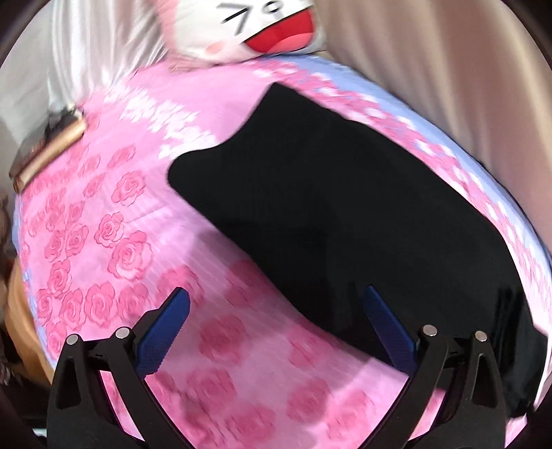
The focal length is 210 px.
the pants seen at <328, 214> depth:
158 mm
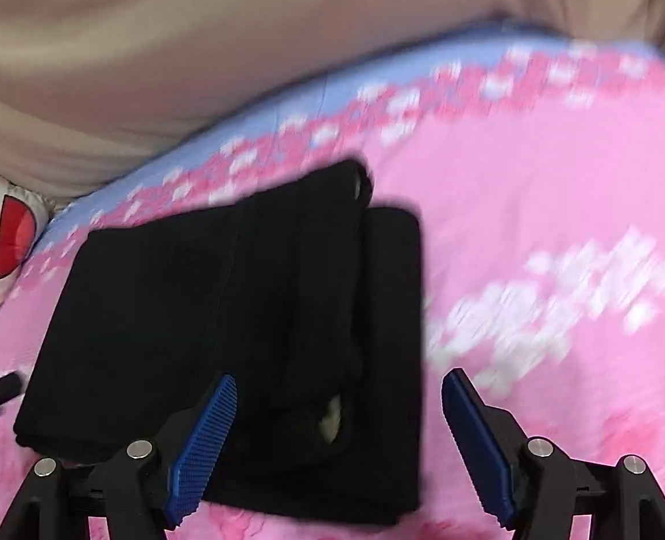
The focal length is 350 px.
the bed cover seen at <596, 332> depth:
139 mm
